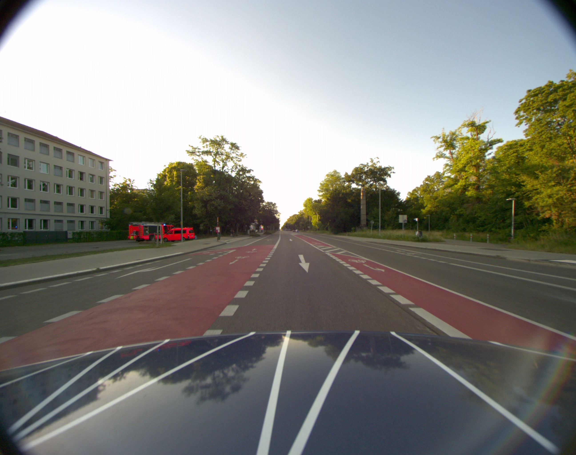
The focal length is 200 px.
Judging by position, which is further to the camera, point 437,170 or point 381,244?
point 437,170

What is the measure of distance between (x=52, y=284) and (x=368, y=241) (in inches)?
1062

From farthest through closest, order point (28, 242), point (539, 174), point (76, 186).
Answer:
1. point (76, 186)
2. point (28, 242)
3. point (539, 174)

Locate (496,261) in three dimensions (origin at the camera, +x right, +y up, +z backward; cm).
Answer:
(1152, -175, -1124)

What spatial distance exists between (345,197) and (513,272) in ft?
155

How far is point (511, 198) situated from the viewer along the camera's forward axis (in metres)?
21.8

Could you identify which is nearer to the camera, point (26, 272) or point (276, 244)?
point (26, 272)

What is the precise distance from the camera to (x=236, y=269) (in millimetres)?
8649

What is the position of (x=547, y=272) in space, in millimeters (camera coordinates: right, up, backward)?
(10446, -1714, -8188)

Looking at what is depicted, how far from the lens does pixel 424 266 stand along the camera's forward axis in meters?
9.16

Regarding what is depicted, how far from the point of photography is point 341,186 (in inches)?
2261

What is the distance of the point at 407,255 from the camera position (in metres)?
12.9

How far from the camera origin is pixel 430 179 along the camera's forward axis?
69.9 metres

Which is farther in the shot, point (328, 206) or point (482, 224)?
point (328, 206)

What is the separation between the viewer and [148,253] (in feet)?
48.3

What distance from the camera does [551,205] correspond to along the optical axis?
19.1m

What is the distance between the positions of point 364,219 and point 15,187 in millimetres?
64349

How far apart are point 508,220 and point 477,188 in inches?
545

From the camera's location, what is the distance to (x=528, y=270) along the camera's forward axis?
8514 millimetres

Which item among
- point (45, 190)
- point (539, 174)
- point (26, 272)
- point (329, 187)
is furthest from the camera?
point (329, 187)

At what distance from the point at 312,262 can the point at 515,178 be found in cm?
2690

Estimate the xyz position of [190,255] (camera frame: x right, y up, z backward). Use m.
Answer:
(-7.16, -1.89, -14.67)

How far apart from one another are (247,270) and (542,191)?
26.5 meters
